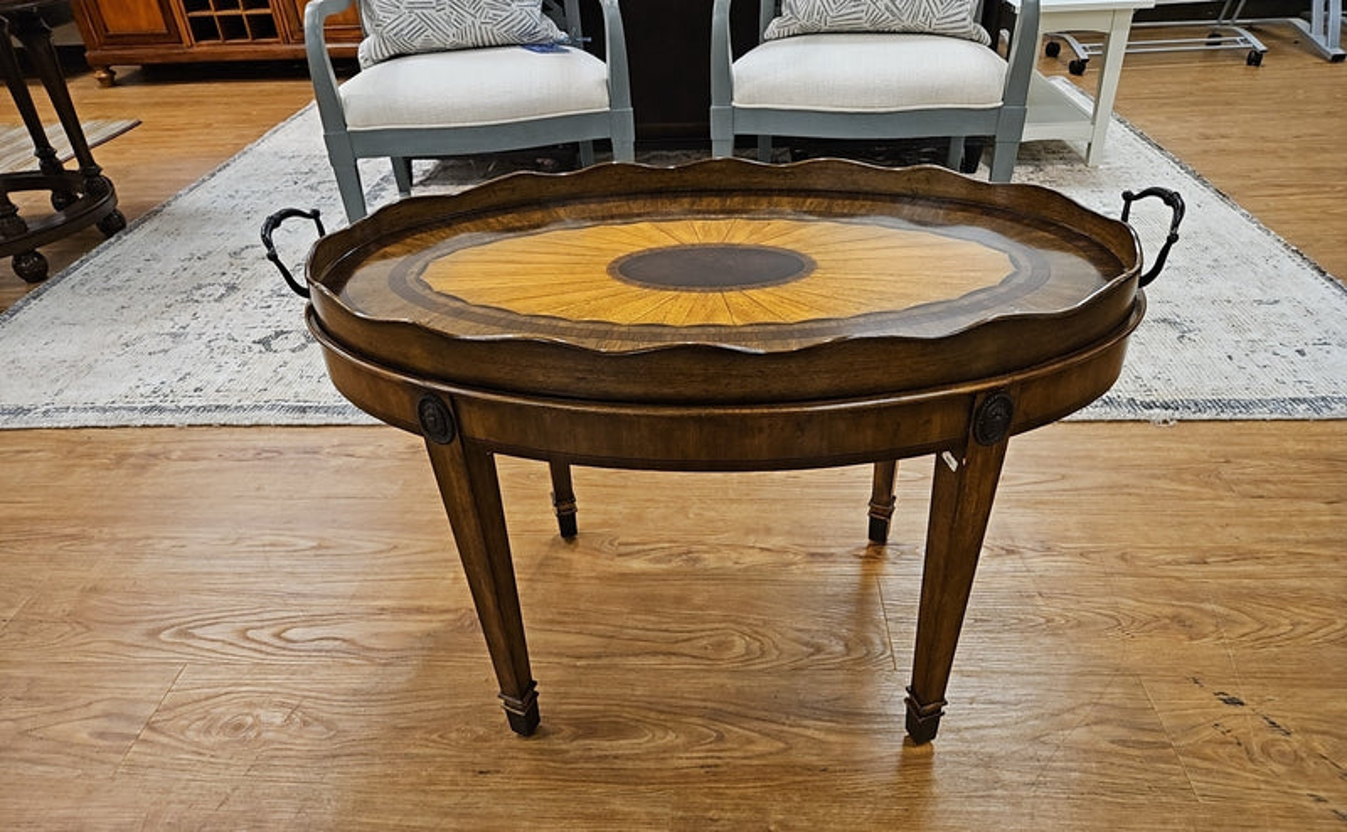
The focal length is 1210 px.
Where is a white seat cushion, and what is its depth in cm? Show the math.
Pixel: (867, 74)
Endpoints: (733, 71), (1002, 71)
Size in pixels = 1002 - 733 = 269 px
Real size ≈ 53.1 cm
Distance = focal length * real size / size in pixels = 1210 * 53.1 / 269 = 238.9 cm
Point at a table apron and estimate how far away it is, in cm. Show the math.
Pixel: (728, 425)
Endpoints: (357, 405), (1112, 384)
Size in pixels = sqrt((1112 - 357)^2 + (405 - 384)^2) = 755 px
Real size ≈ 65.6 cm
Distance = focal length * real size / size in pixels = 1210 * 65.6 / 755 = 105.1 cm
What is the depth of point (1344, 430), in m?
1.850
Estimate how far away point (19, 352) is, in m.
2.318
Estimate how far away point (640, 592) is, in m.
1.585
